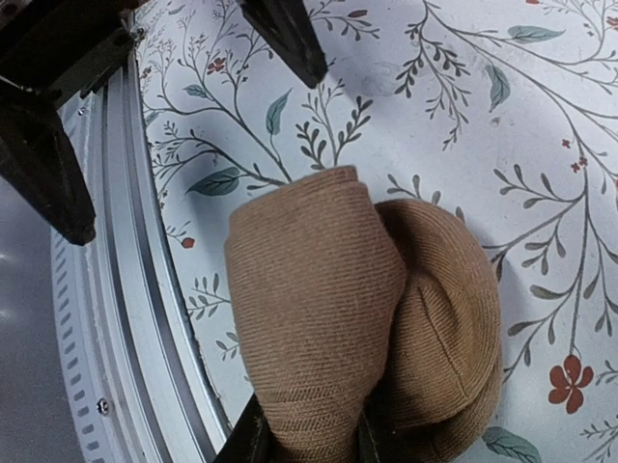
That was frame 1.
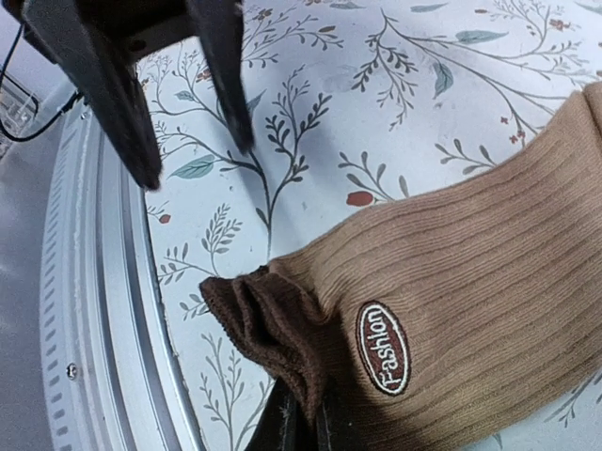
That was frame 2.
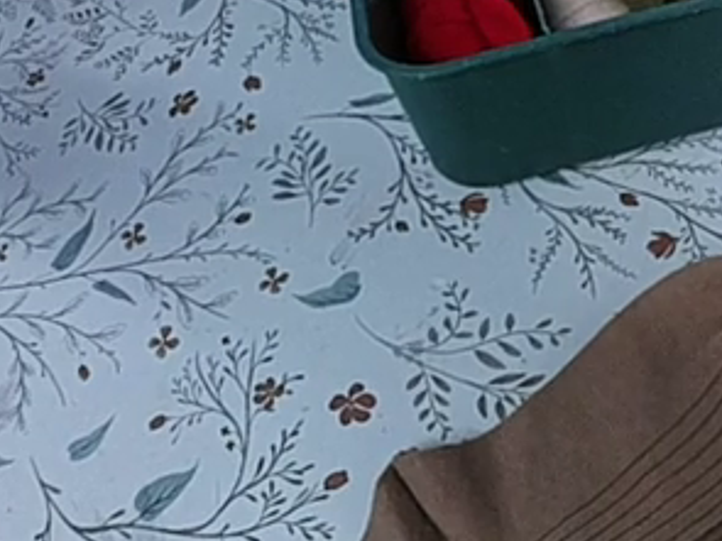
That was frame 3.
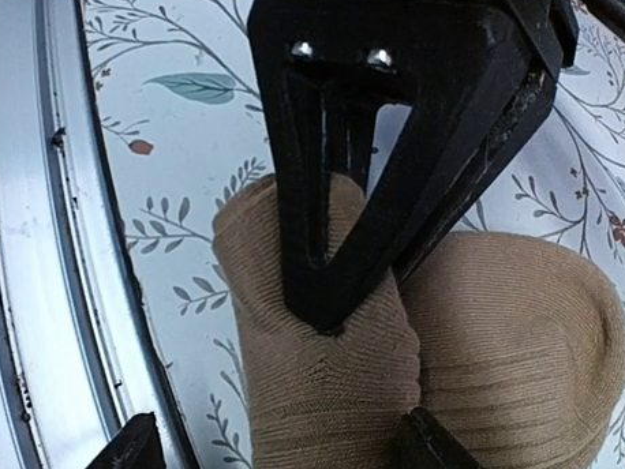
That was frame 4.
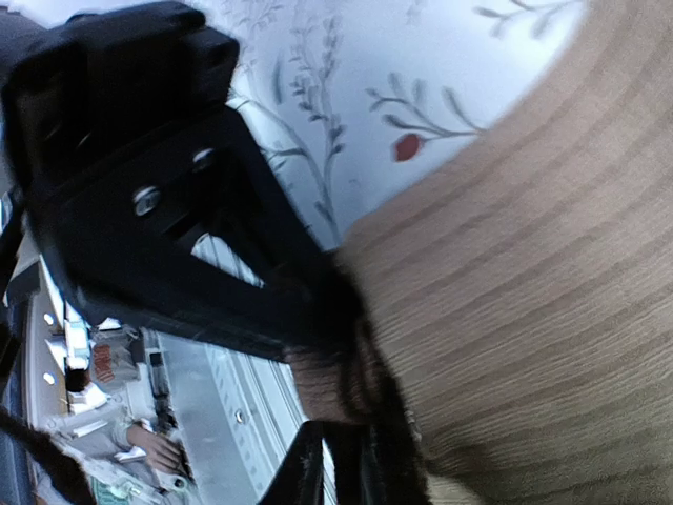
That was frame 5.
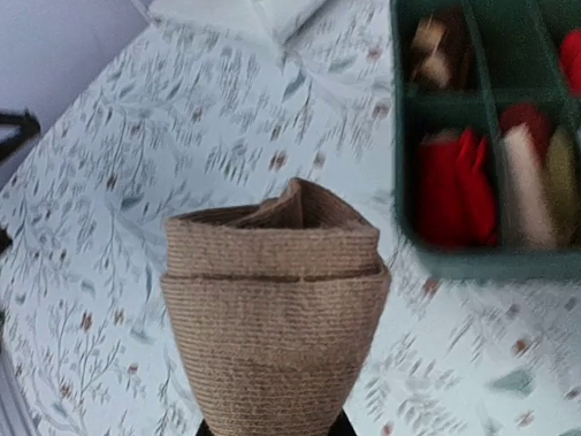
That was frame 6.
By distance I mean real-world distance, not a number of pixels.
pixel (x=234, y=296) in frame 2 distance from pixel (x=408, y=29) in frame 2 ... 7 inches
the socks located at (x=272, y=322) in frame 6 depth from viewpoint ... 3 inches
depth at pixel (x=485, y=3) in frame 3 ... 12 inches
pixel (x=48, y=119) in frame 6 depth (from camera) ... 23 inches
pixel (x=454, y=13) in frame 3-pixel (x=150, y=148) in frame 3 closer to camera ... pixel (x=454, y=13) in frame 3
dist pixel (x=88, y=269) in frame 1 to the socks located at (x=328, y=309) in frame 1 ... 7 inches
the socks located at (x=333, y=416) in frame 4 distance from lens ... 4 inches
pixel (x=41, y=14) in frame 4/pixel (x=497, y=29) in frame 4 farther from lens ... pixel (x=41, y=14) in frame 4
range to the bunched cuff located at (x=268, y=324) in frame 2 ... 4 inches
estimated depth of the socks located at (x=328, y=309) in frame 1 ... 3 inches
